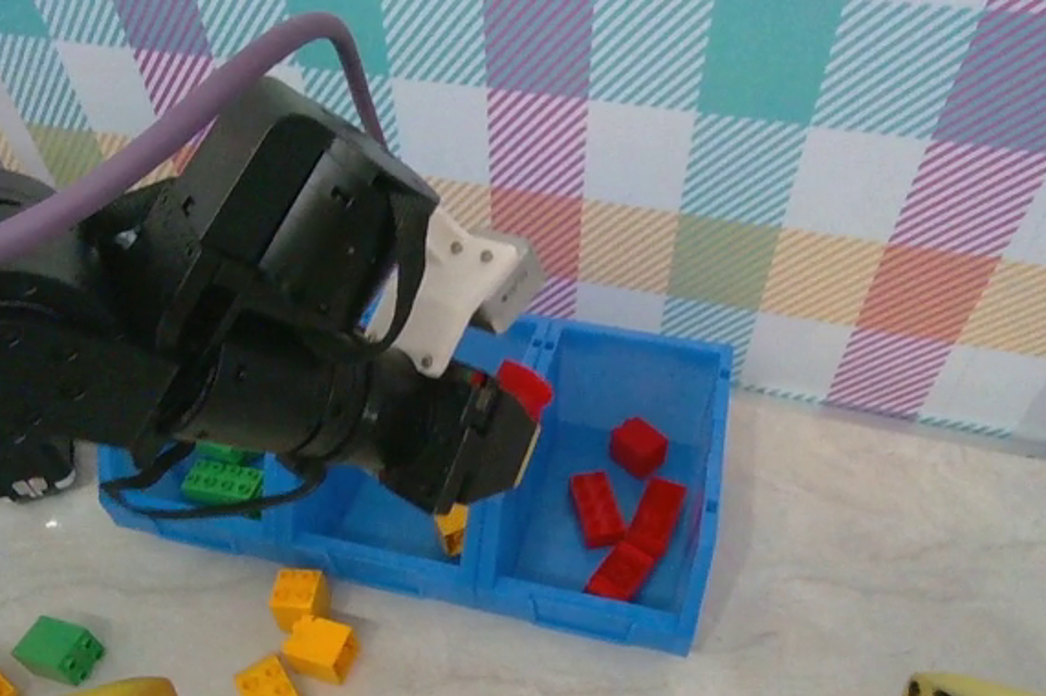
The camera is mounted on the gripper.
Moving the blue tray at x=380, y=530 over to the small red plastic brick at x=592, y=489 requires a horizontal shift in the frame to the right.
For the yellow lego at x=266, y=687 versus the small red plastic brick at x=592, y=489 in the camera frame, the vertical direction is down.
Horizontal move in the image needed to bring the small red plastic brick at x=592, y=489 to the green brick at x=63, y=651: left.
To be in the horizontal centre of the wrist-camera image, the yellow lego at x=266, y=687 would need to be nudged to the right.
